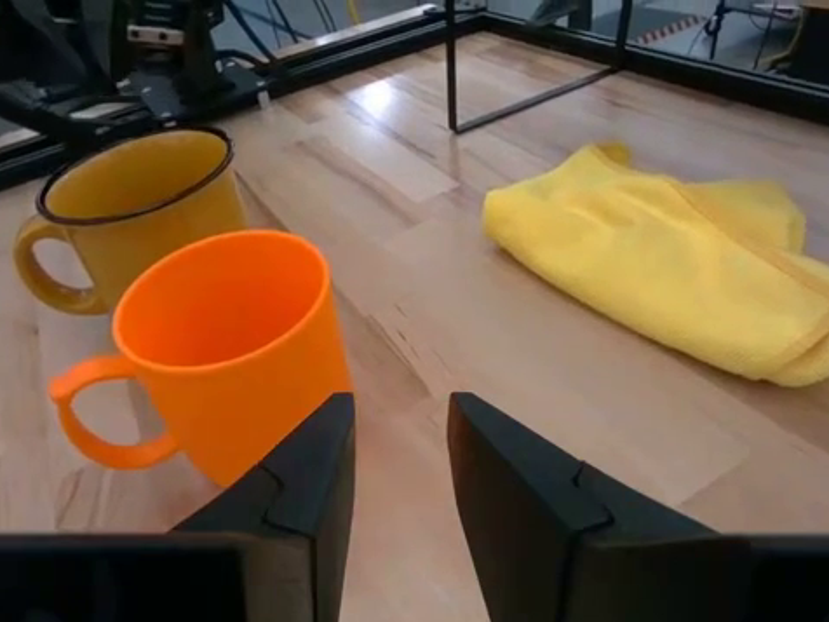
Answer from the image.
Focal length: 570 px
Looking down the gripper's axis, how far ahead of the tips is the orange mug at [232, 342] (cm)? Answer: The approach-axis offset between the TCP and the orange mug at [232, 342] is 15.3 cm.
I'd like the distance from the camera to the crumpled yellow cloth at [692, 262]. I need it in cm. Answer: The depth at the crumpled yellow cloth at [692, 262] is 28.2 cm.
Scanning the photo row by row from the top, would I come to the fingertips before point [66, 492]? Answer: Yes.
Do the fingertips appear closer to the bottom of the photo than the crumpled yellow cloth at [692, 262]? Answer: Yes.
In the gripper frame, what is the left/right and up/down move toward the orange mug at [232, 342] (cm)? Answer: The in-plane displacement from the gripper axis to the orange mug at [232, 342] amounts to 7.0 cm left and 5.1 cm down.
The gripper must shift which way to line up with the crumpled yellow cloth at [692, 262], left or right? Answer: Measured against the claw, the crumpled yellow cloth at [692, 262] lies right.
